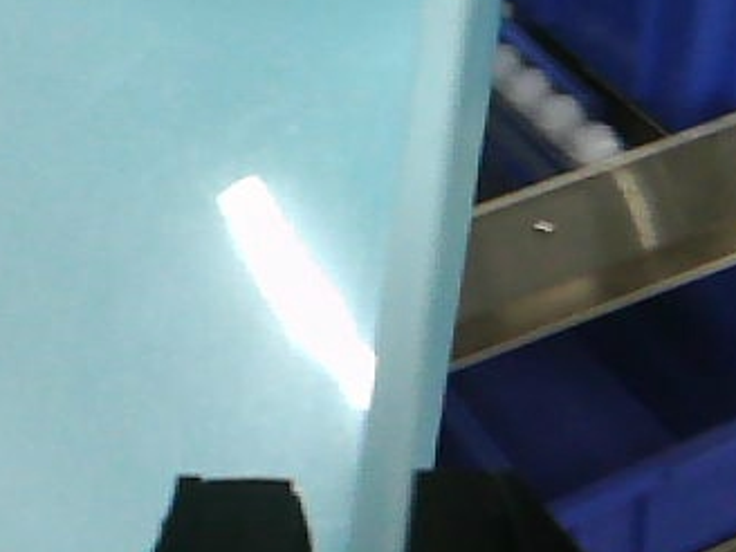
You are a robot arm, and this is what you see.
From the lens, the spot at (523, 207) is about 21.7 in away.
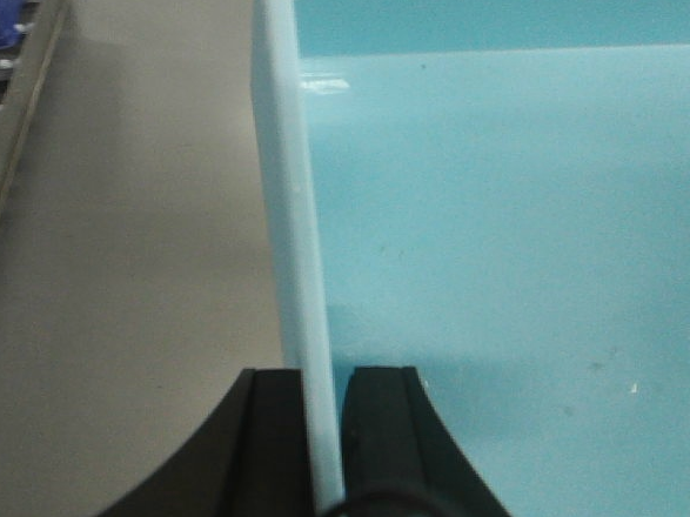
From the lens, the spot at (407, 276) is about 6.2 in away.
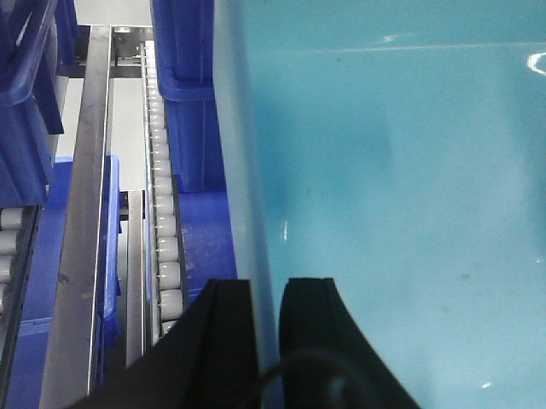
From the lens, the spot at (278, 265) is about 8.2 in away.
